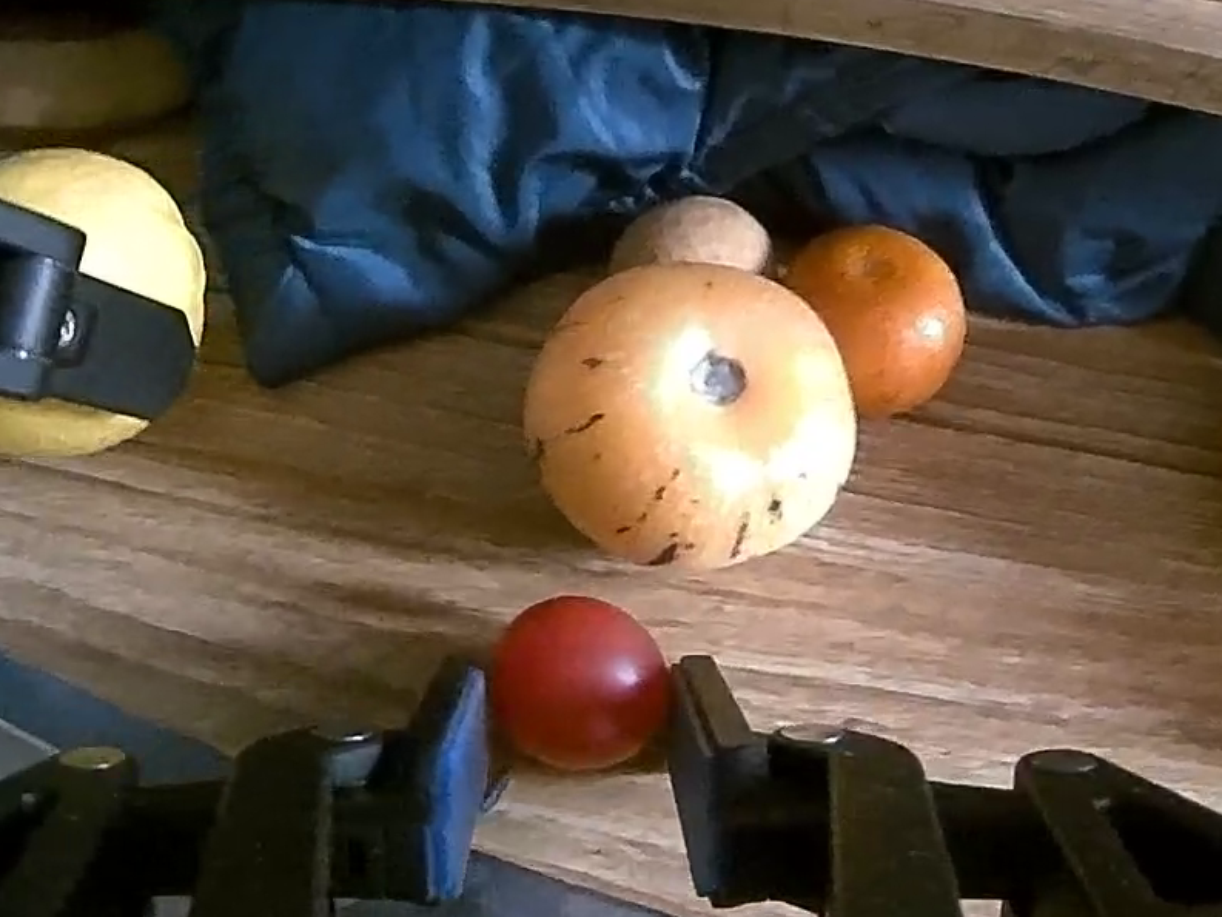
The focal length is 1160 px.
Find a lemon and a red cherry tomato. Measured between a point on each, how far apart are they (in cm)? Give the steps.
Lemon: pixel (141, 242), depth ≈ 17.9 cm
Red cherry tomato: pixel (577, 680), depth ≈ 13.5 cm
Gap across the image ≈ 9.3 cm
Depth gap = 17.9 - 13.5 = 4.4 cm
Straight-line distance = sqrt(gap across the image^2 + depth gap^2) = sqrt(9.3^2 + 4.4^2) = 10.3 cm
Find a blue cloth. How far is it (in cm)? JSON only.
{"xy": [396, 157], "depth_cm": 19.7}
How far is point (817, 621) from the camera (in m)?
0.178
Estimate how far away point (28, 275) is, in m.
0.144
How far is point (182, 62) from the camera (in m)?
0.242
